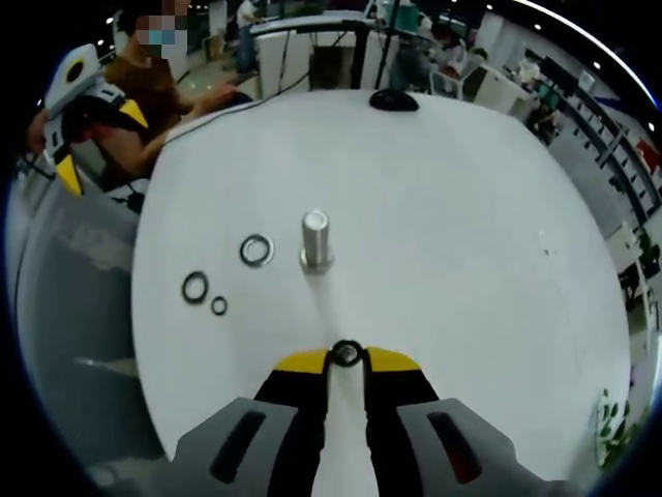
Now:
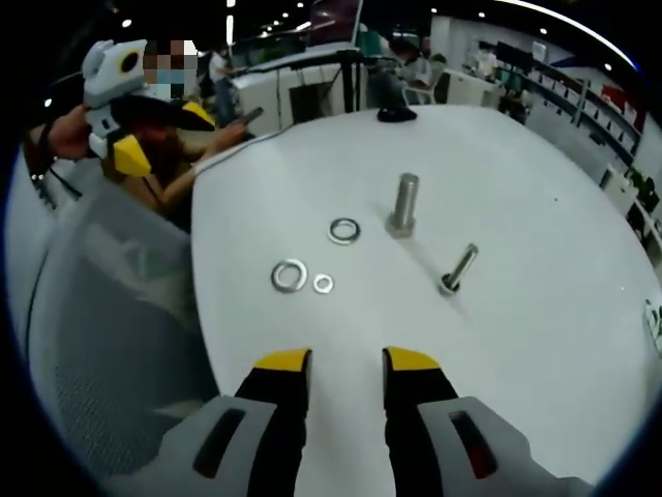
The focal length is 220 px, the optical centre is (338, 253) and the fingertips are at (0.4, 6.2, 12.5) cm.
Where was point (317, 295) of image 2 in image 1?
[214, 315]
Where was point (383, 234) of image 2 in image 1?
[294, 264]
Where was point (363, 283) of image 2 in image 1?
[254, 316]
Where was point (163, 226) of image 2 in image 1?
[117, 208]
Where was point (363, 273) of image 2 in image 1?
[257, 306]
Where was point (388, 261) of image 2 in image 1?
[286, 298]
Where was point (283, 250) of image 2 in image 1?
[200, 258]
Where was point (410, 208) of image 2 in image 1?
[323, 249]
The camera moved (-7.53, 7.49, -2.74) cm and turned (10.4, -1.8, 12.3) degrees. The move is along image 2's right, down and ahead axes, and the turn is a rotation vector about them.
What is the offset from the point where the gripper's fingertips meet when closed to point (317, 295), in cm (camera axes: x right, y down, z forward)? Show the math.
Match in image 1: (214, 315)
Lens distortion: too large to triangulate
Depth by eye ≈ 19.2 cm
Right of the camera ≈ -1.9 cm
Down from the camera ≈ 3.8 cm
Offset = (right, down, depth) − fingertips = (-1.9, 3.8, 19.2) − (0.4, 6.2, 12.5) = (-2.3, -2.4, 6.7) cm
Between the fingers? no
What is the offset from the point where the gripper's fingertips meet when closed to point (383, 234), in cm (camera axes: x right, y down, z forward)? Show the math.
Match in image 1: (294, 264)
Lens distortion: small
Without the rotation = (294, 264) rotated by (-10.4, 1.8, -12.3) degrees = (308, 313)
Disparity in y = 313 − 234 = 79 px
Pixels from centre = 313 − 253 = 60 px
Depth = (focal length × move down − pixels from centre × move ahead) ÷ disparity = (220 × 7.49 − 60 × (-2.74)) ÷ 79 = (1647.8 − (-164.4)) ÷ 79 = 1812.2 ÷ 79 = 22.9 cm
Right of the camera = (x − centre x) × depth ÷ focal length = (383 − 338) × 22.9 ÷ 220 = 4.7 cm
Down from the camera = (y − centre y) × depth ÷ focal length = (234 − 253) × 22.9 ÷ 220 = -2.0 cm
Offset = (right, down, depth) − fingertips = (4.7, -2.0, 22.9) − (0.4, 6.2, 12.5) = (4.3, -8.2, 10.4) cm
Between the fingers? no
